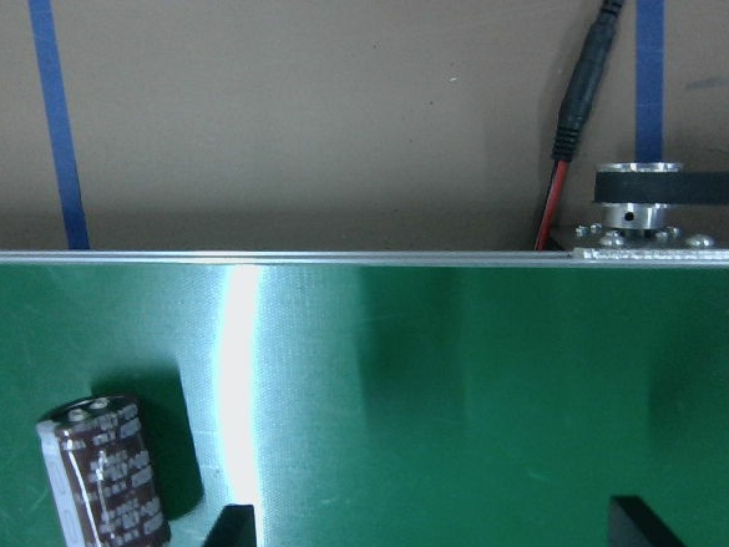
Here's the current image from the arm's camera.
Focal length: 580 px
[request] Measured only along the gripper's pointing direction, how far away from the fingertips is the capacitor at <115, 528>? Give it in metres. Digits only.
[reply] 0.022
[request] In the wrist camera image, what side-to-side and up-down translation aligns the tool tip with the capacitor at <115, 528>? Give it in metres. Digits only. Positive means right and down.
[reply] (-0.098, 0.016)
